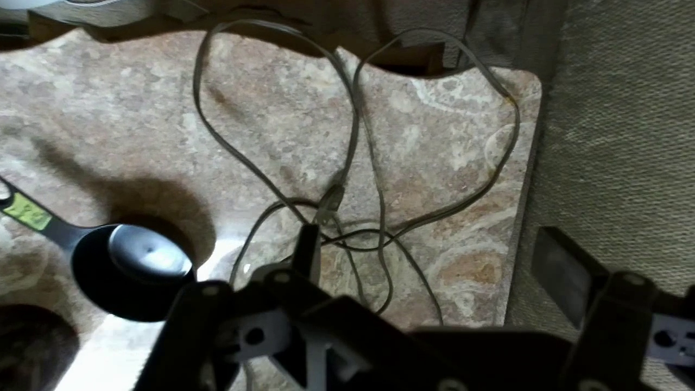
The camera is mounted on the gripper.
Kindly provide the distance between the plug at [332, 200] and the marble-patterned table at [146, 97]. Give it in centimetres. -> 16.3 cm
Kindly provide the distance between the surface at [670, 171] and the surface at [532, 327]. Give it in centimetres. -> 17.9 cm
Kindly provide the distance between the surface at [539, 95] and the surface at [216, 252]. Give it in centimetres. -> 30.7 cm
Kindly provide the distance between the surface at [204, 143] and the surface at [249, 215]. Give it in centimetres. -> 7.0 cm
What's the depth of the marble-patterned table at [146, 97] in this frame in centimetres? -> 30.3 cm
How far away does the plug at [332, 200] sit from the point where this was shot in centimetres? -> 33.4 cm
